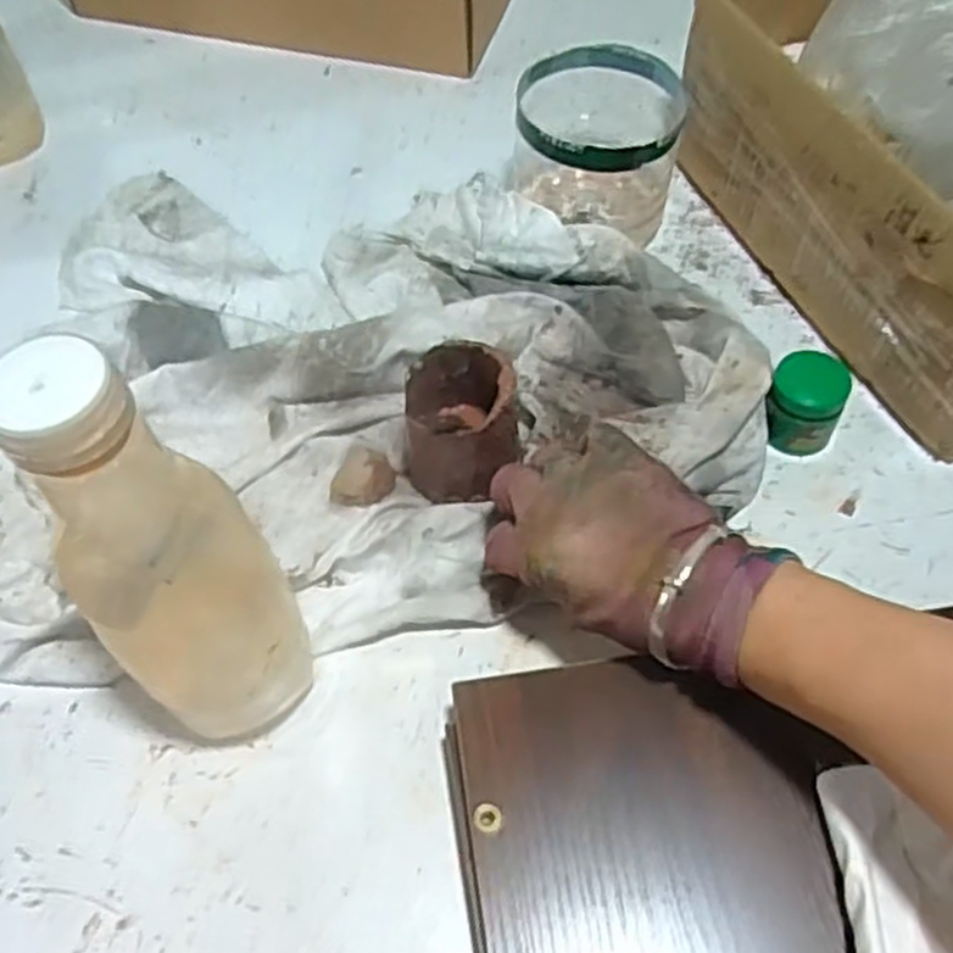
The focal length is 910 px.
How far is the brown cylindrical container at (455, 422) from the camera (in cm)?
48.2
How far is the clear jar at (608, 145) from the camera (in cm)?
59.2
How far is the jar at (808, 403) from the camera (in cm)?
50.2
